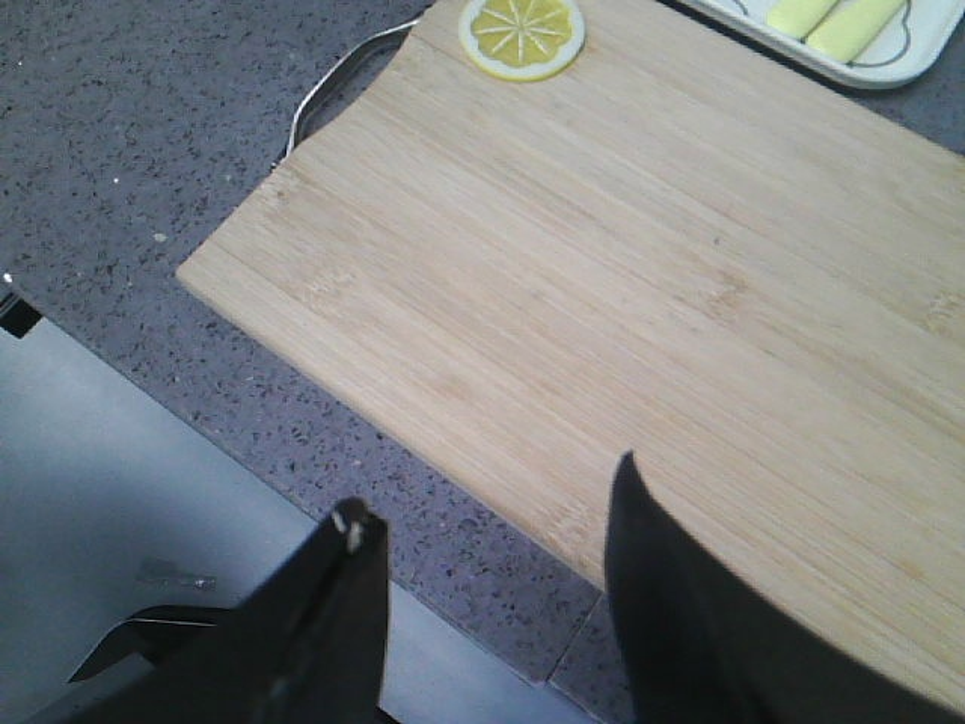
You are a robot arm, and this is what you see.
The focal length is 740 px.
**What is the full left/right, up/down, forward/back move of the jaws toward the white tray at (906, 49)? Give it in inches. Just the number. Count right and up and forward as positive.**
(+7.9, +3.1, +11.4)

